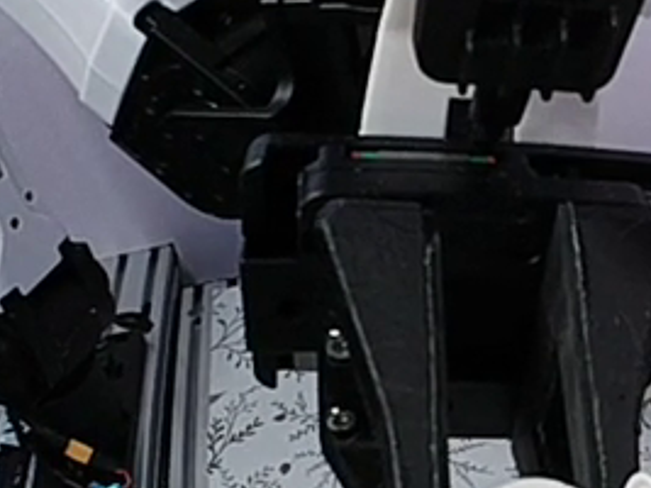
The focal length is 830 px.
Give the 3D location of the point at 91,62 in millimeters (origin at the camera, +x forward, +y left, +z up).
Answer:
(276, 81, 63)

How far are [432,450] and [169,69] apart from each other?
0.17 metres

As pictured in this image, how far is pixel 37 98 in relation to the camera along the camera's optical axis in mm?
649

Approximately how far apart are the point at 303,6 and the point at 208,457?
0.35 metres

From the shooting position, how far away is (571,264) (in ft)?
0.47

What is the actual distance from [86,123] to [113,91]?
411mm

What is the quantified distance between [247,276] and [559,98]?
0.08 m

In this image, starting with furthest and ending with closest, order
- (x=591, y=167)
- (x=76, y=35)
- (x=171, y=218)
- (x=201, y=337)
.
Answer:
(x=171, y=218), (x=201, y=337), (x=76, y=35), (x=591, y=167)

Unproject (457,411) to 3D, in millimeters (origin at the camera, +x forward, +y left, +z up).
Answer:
(183, -30, -38)

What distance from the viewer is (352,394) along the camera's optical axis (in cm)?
17.2

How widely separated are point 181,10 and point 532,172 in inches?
5.81

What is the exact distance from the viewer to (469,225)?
15.9 cm

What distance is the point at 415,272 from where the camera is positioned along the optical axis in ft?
0.47

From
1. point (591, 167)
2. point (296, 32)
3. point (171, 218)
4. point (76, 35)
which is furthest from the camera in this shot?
point (171, 218)

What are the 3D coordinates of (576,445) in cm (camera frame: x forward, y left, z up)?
(12.8, -4.1, -3.3)

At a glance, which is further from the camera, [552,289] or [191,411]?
[191,411]

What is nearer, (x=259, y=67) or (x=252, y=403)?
(x=259, y=67)

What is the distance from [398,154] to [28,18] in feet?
0.60

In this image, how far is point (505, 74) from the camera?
0.443 feet

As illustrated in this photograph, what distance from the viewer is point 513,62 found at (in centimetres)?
13.2

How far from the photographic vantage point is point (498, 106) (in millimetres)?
168

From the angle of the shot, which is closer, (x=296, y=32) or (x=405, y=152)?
(x=405, y=152)

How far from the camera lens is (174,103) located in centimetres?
26.8
